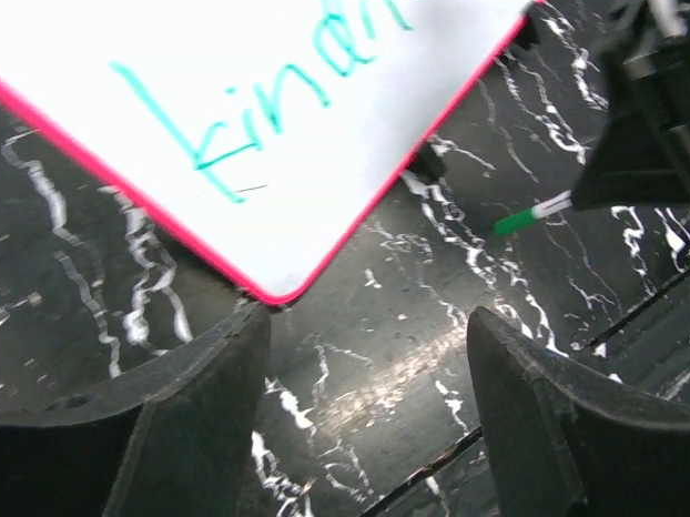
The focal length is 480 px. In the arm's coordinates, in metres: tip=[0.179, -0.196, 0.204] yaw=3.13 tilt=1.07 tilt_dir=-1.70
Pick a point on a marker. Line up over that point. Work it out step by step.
Marker: pixel (550, 206)
Spot straight below the gripper: (308, 330)
Error right in the image ≈ 0.156 m
Error up in the image ≈ 0.082 m
Image right, in the arm's axes = (cos(yaw), sin(yaw)) = (cos(3.13), sin(3.13)) = (-1.000, 0.012)
Image up, in the arm's axes = (-sin(yaw), cos(yaw)) = (-0.012, -1.000)
Move = error right * image right + error up * image up = 0.156 * (-1.000, 0.012) + 0.082 * (-0.012, -1.000) = (-0.157, -0.080) m
New position = tip + move = (0.179, -0.196) + (-0.157, -0.080) = (0.022, -0.276) m
Length of the move = sqrt((-0.157)^2 + (-0.080)^2) = 0.176 m
Lined up to begin with (within 0.02 m)? 0.176 >= 0.02, so no
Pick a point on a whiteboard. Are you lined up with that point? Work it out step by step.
Whiteboard: pixel (246, 101)
Spot straight below the gripper: (308, 330)
Error right in the image ≈ -0.044 m
Error up in the image ≈ 0.104 m
Image right, in the arm's axes = (cos(yaw), sin(yaw)) = (cos(3.13), sin(3.13)) = (-1.000, 0.012)
Image up, in the arm's axes = (-sin(yaw), cos(yaw)) = (-0.012, -1.000)
Move = error right * image right + error up * image up = -0.044 * (-1.000, 0.012) + 0.104 * (-0.012, -1.000) = (0.043, -0.105) m
New position = tip + move = (0.179, -0.196) + (0.043, -0.105) = (0.222, -0.301) m
Length of the move = sqrt(0.043^2 + (-0.105)^2) = 0.113 m
Lined up (within 0.02 m)? 0.113 >= 0.02, so no
